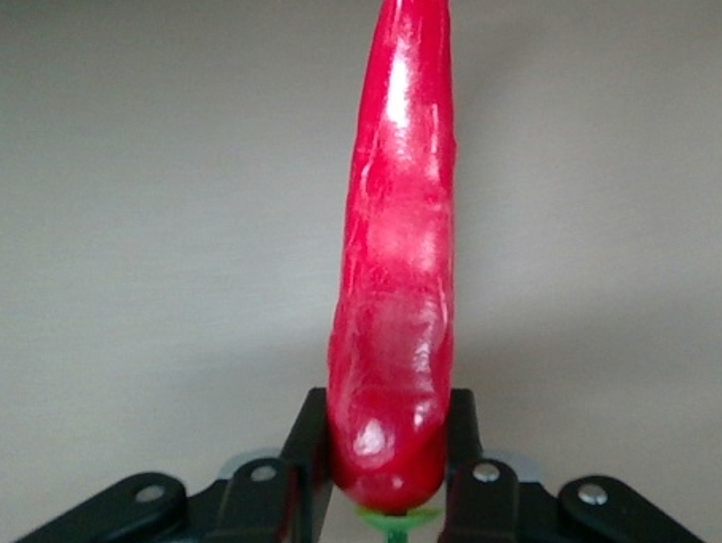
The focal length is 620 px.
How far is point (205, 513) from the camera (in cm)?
11.1
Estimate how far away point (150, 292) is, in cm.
22.7
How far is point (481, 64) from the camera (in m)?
0.249
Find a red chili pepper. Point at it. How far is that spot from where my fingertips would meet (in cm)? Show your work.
Where the fingertips would meet: at (389, 425), depth ≈ 16.4 cm
Red chili pepper: at (388, 351), depth ≈ 13.7 cm
Ahead = object depth - fingertip depth = 13.7 - 16.4 = -2.7 cm
Right of the fingertips ≈ 0.2 cm
Down from the fingertips ≈ -2.7 cm
Distance = √(ahead² + right² + down²) = √((-2.7)² + 0.2² + (-2.7)²) = 3.8 cm
